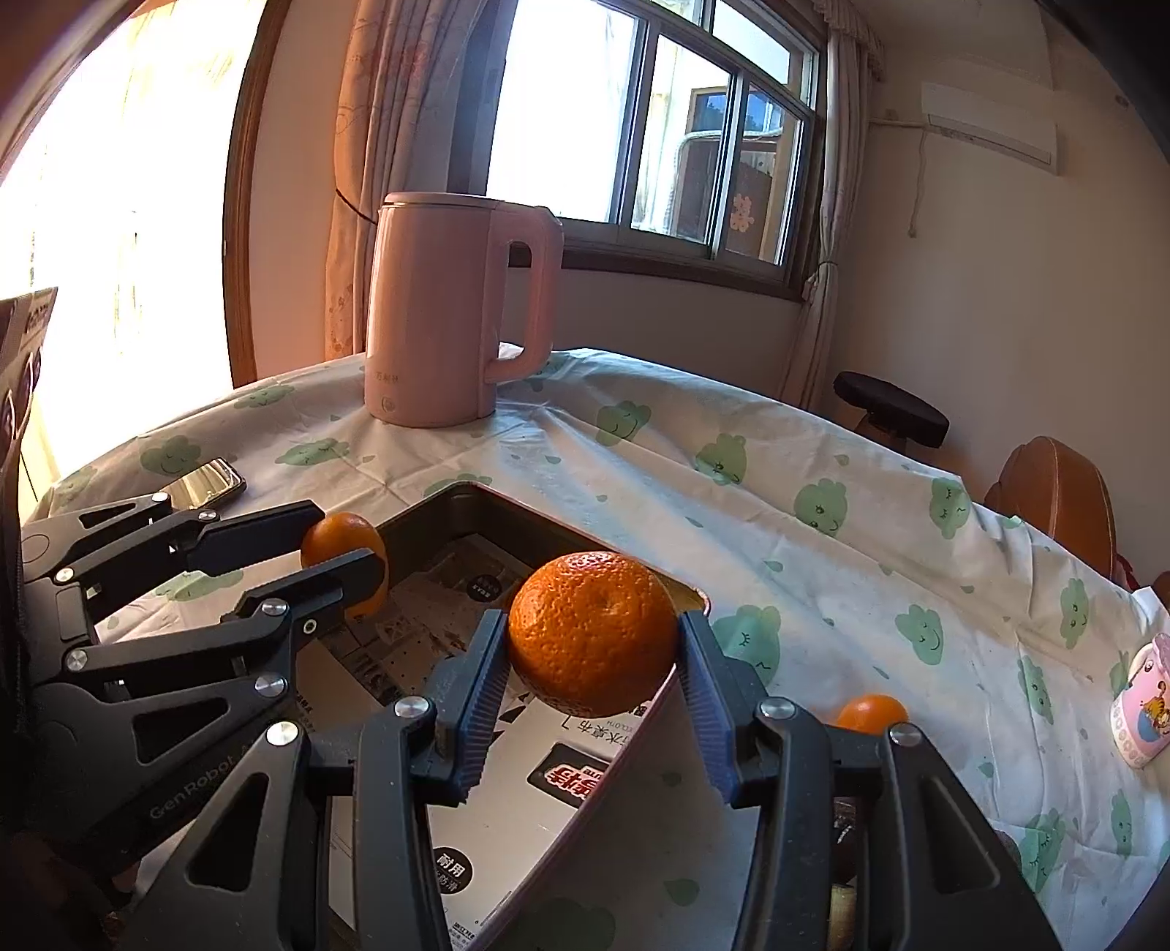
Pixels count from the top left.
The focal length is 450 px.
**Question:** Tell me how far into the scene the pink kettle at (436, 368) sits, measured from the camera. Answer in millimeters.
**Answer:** about 370 mm

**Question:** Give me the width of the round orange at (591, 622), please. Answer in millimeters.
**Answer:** about 42 mm

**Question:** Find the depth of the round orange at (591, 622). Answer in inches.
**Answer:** about 4.1 in

